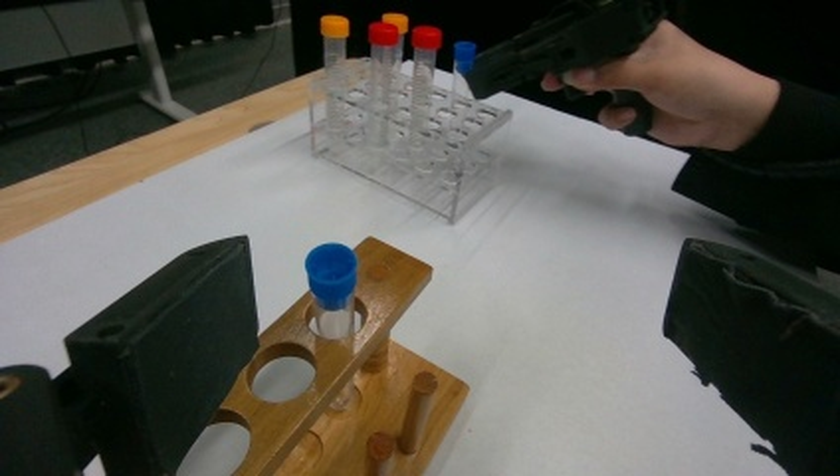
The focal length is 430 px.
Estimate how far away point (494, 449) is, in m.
0.219
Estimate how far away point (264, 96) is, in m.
0.527
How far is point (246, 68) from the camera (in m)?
2.034
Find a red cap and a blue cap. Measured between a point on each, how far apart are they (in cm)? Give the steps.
Red cap: at (426, 34), depth ~ 31.1 cm
Blue cap: at (331, 262), depth ~ 14.0 cm
Gap across the image ~ 15.9 cm
Depth gap = 31.1 - 14.0 = 17.1 cm
Total distance = sqrt(gap across the image**2 + depth gap**2) = sqrt(15.9**2 + 17.1**2) = 23.3 cm
